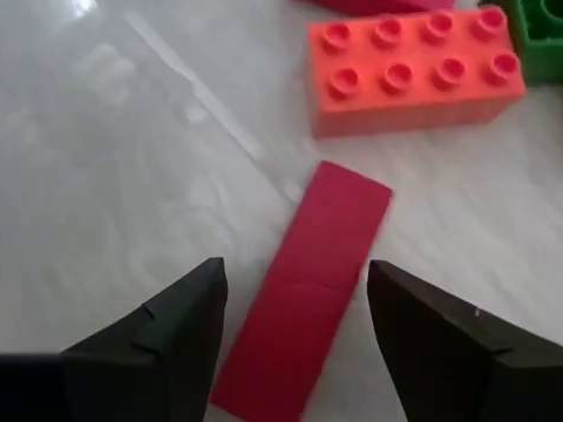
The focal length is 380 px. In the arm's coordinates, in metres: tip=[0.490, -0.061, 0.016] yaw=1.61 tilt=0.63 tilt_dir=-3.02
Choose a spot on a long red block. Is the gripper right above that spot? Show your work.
Long red block: pixel (303, 291)
Where the gripper would land: (302, 276)
Offset right in the picture ≈ 0.000 m
Offset up in the picture ≈ -0.004 m
Picture right, in the arm's axes = (cos(yaw), sin(yaw)) = (cos(1.61), sin(1.61)) = (-0.039, 0.999)
Picture up, in the arm's axes = (-sin(yaw), cos(yaw)) = (-0.999, -0.039)
Move = offset right × picture right + offset up × picture up = 0.000 × (-0.039, 0.999) + (-0.004) × (-0.999, -0.039) = (0.004, 0.000) m
Target = tip + move = (0.490, -0.061) + (0.004, 0.000) = (0.494, -0.061) m
Length of the move = √(0.004² + 0.000²) = 0.004 m
Lined up (within 0.02 m)? 0.004 < 0.02, so yes
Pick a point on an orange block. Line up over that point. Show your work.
Orange block: pixel (416, 76)
Where the gripper would land: (302, 276)
Offset right in the picture ≈ 0.036 m
Offset up in the picture ≈ 0.060 m
Picture right, in the arm's axes = (cos(yaw), sin(yaw)) = (cos(1.61), sin(1.61)) = (-0.039, 0.999)
Picture up, in the arm's axes = (-sin(yaw), cos(yaw)) = (-0.999, -0.039)
Move = offset right × picture right + offset up × picture up = 0.036 × (-0.039, 0.999) + 0.060 × (-0.999, -0.039) = (-0.061, 0.034) m
Target = tip + move = (0.490, -0.061) + (-0.061, 0.034) = (0.429, -0.027) m
Length of the move = √((-0.061)² + 0.034²) = 0.070 m
Lined up before the move (within 0.02 m)? 0.070 ≥ 0.02, so no
